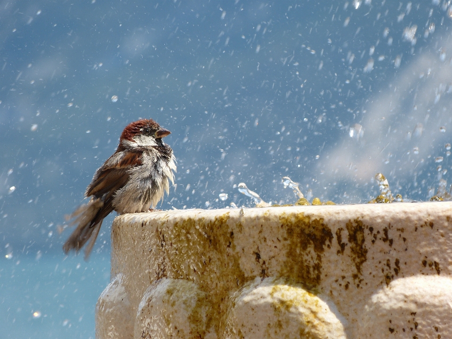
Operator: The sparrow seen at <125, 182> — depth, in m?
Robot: About 0.451 metres.
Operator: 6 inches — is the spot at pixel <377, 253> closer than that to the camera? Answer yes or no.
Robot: No.
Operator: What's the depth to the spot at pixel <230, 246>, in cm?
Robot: About 29.3 centimetres.
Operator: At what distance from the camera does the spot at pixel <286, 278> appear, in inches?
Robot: About 11.2 inches.
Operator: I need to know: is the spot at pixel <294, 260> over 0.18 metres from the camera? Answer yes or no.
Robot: Yes.
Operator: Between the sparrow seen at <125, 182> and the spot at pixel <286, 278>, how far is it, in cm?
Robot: About 20.3 centimetres.
